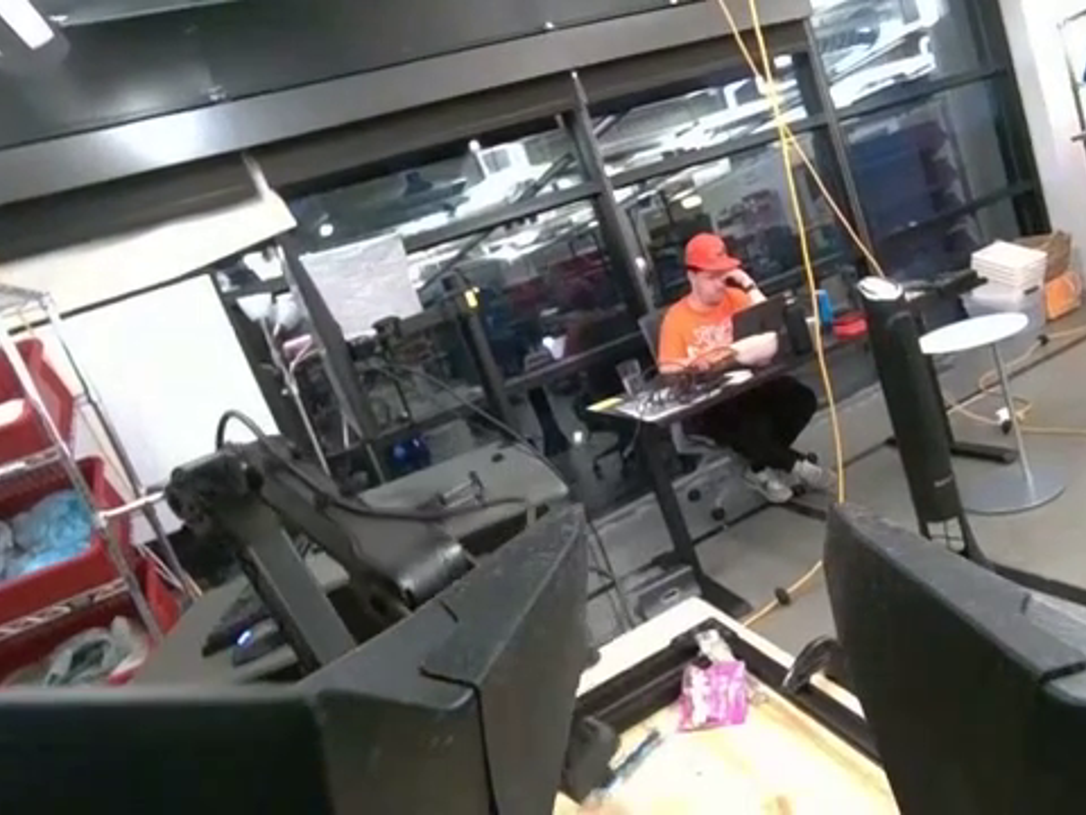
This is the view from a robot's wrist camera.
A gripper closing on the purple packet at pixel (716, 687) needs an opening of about 0.2ft.
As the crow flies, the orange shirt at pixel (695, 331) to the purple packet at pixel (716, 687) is 8.4ft.
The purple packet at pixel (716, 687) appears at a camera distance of 2.5ft.
